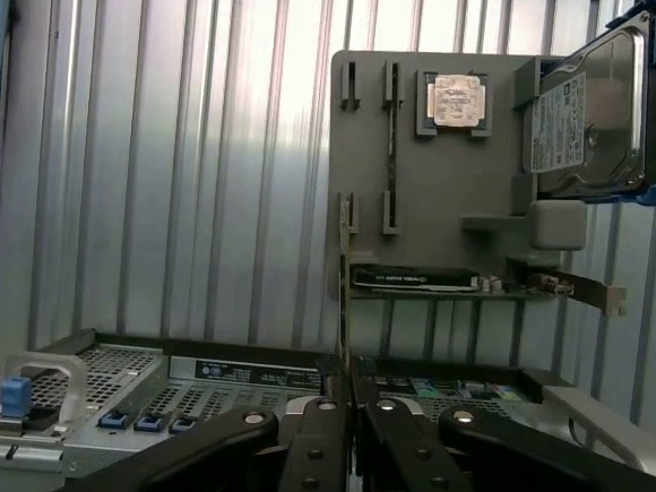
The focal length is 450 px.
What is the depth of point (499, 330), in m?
0.403
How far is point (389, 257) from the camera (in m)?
0.386
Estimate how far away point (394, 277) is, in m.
0.320
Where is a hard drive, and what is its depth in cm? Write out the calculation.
Pixel: (601, 138)
Edge pixels: (597, 38), (599, 195)
Size in the image = √((599 - 597)² + (195 - 38)²) = 157 px
True size ≈ 10.3 cm
Distance from the camera = focal length · true size / size in the image = 450 · 10.3 / 157 = 29.5 cm
